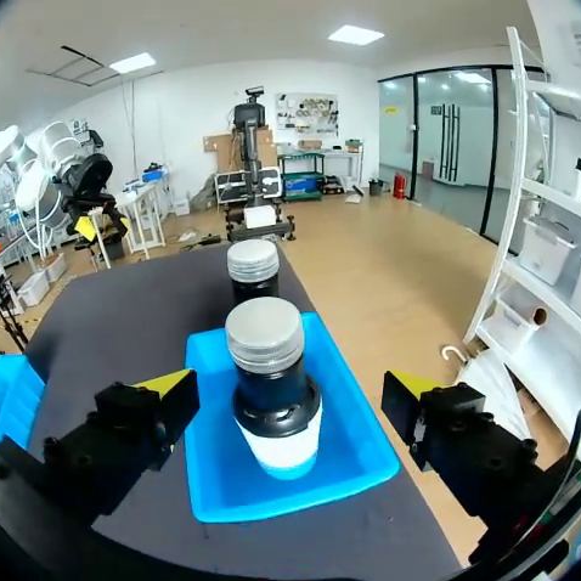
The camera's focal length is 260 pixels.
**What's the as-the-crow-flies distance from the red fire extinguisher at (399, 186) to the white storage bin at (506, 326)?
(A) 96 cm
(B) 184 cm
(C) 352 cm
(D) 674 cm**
C

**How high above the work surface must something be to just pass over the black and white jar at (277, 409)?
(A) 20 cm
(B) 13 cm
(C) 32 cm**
A

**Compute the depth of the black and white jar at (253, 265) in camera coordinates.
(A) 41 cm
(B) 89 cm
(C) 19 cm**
C

